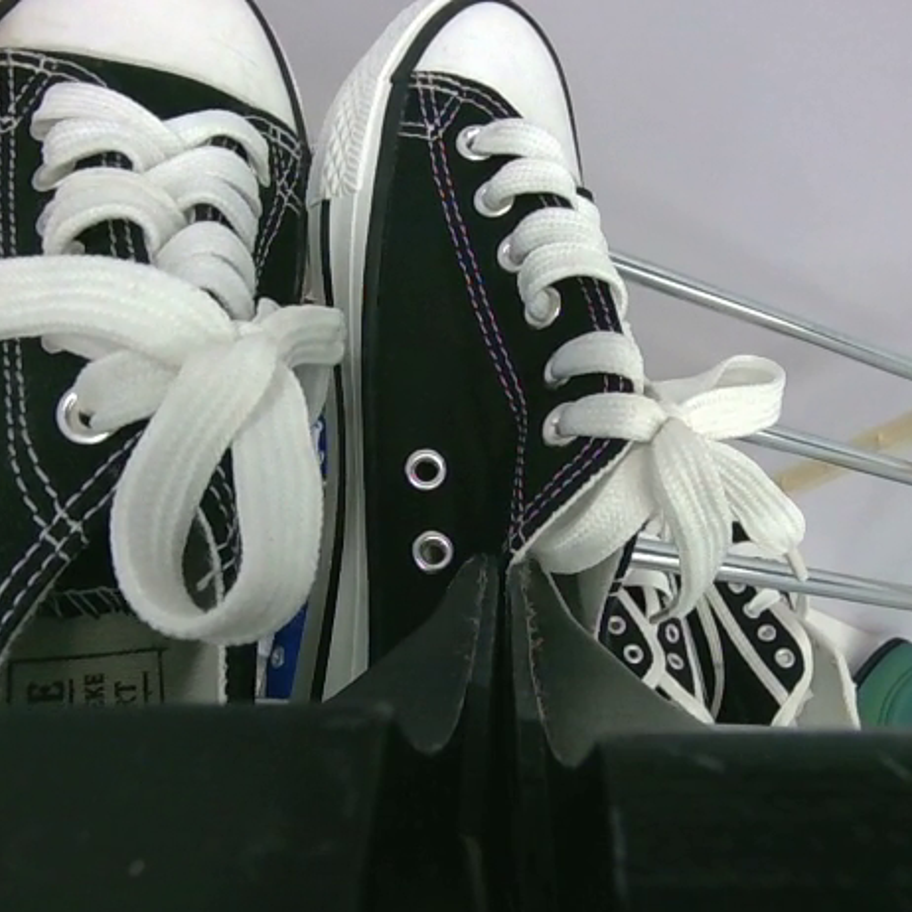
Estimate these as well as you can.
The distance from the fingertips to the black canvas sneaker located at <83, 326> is 8.3 cm.
